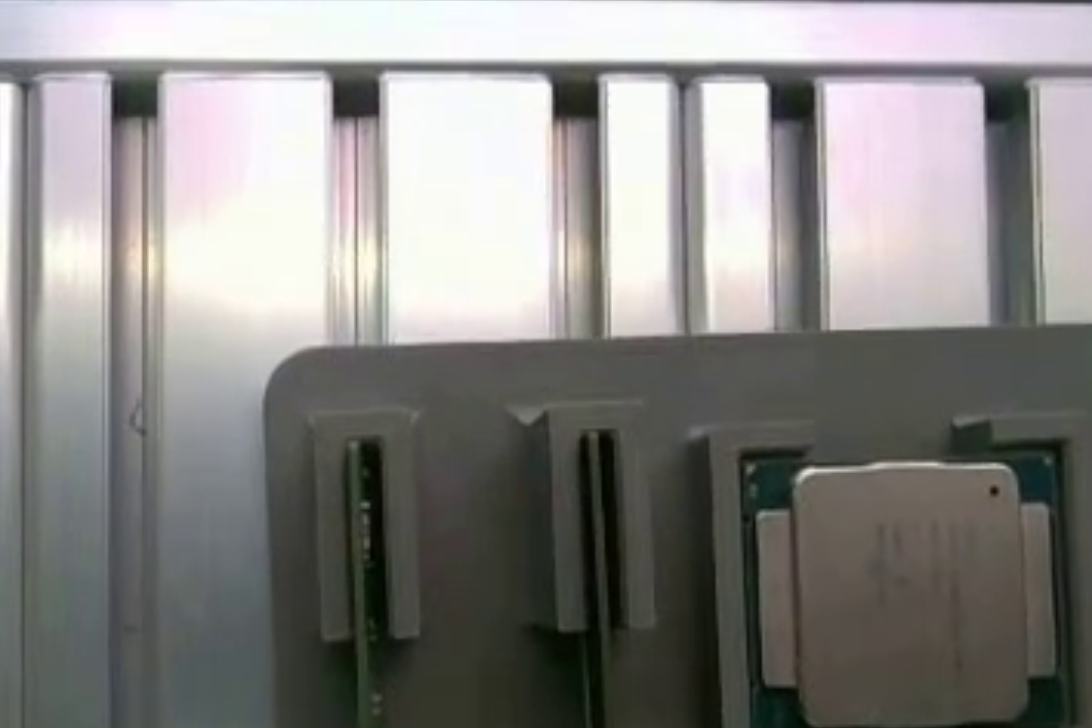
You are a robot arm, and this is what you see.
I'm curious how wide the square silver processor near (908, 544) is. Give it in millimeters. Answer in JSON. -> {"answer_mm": 38}
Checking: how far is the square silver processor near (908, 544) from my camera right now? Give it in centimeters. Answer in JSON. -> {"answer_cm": 19.6}
